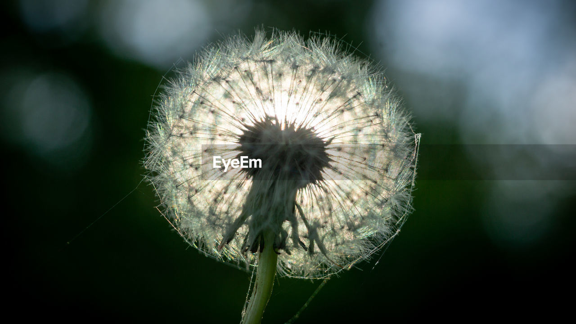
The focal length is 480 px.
End to end, the dark center of seed head near x=284, y=153 spans about 15 millimetres.
The distance from the camera to the dark center of seed head near x=284, y=153 is 79 millimetres.
